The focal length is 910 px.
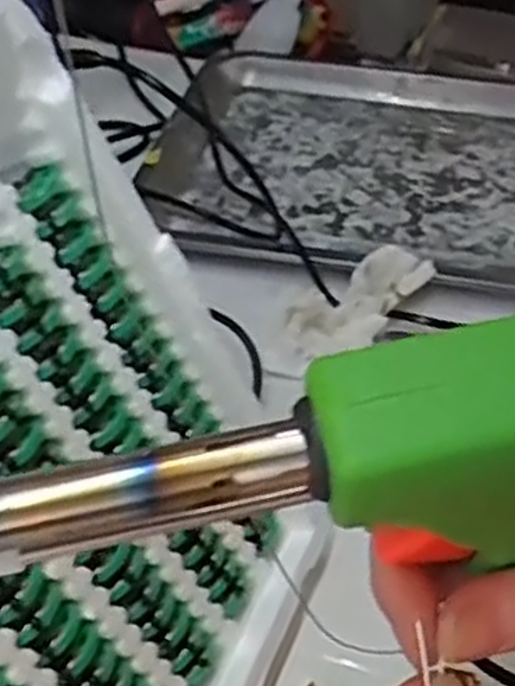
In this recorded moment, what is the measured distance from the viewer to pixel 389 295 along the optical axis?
0.538 meters

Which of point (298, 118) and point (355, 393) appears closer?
point (355, 393)

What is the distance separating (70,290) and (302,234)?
0.316 metres

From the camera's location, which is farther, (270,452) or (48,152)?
(48,152)

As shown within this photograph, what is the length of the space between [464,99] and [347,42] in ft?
0.625

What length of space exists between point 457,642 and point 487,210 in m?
0.465

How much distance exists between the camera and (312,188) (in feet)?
2.121

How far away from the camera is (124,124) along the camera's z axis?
0.696m

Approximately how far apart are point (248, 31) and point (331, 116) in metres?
0.136

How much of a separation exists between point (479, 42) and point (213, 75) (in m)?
0.335

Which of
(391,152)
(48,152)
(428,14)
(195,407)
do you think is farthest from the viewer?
(428,14)

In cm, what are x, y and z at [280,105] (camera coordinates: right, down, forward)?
(1.9, -18.3, 72.5)

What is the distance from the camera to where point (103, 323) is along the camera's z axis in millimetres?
320

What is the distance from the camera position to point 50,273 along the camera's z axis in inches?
12.05

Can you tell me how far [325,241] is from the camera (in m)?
0.593

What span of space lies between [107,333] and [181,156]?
1.210ft

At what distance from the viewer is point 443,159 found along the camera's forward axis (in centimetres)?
67.6

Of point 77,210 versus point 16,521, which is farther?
point 77,210

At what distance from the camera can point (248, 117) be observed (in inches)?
28.13

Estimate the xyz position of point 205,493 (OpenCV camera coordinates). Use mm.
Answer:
(-9, 27, 164)

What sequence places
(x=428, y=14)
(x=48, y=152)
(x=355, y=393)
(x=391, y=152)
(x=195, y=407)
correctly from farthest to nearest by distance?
(x=428, y=14)
(x=391, y=152)
(x=195, y=407)
(x=48, y=152)
(x=355, y=393)

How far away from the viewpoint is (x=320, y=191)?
648 mm

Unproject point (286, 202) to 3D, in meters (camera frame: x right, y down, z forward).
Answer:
(0.020, -0.095, 0.633)
